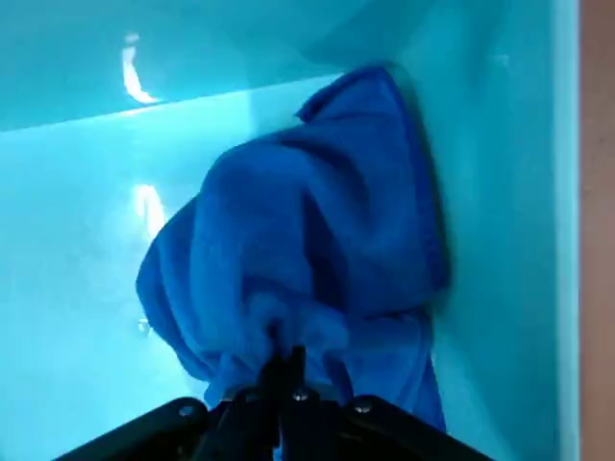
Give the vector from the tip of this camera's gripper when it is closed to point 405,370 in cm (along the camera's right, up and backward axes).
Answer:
(5.1, -0.5, -0.5)

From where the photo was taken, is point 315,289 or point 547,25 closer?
point 547,25

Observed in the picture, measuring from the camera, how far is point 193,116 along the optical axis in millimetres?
174

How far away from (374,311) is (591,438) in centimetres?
14.6

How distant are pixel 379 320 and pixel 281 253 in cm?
5.2

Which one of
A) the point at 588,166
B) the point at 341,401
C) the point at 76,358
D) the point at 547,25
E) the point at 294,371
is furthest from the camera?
the point at 76,358

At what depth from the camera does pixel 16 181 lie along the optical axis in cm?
18.6

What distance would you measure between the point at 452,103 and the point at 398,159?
0.034 m

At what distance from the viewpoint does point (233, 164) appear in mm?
143

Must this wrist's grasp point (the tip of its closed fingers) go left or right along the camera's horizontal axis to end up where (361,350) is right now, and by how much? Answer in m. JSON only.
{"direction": "right", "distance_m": 0.030}

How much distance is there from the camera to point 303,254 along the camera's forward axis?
0.141m

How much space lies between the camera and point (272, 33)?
121mm

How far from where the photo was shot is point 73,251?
0.191 m

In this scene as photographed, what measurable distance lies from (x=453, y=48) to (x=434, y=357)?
135 millimetres

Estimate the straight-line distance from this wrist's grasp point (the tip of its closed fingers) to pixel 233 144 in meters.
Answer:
0.101

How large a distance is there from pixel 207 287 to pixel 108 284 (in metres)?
0.090

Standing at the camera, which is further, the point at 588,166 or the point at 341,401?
the point at 588,166

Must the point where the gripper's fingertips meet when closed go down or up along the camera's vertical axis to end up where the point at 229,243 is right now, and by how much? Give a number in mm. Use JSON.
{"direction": "up", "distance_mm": 51}

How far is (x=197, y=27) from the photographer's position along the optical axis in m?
0.109

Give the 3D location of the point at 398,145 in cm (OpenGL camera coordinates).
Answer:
(3.7, 3.6, -15.3)

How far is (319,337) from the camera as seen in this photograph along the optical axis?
0.140 m

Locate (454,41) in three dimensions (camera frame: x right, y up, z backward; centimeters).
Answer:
(4.4, 5.8, -11.3)

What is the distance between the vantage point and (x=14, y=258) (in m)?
0.194

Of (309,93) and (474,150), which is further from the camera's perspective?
(309,93)

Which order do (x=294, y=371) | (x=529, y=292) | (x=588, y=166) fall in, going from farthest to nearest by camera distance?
(x=588, y=166) > (x=294, y=371) > (x=529, y=292)

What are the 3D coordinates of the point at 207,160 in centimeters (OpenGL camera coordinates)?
(-4.9, 3.4, -17.7)

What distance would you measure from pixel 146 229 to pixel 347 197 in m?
0.105
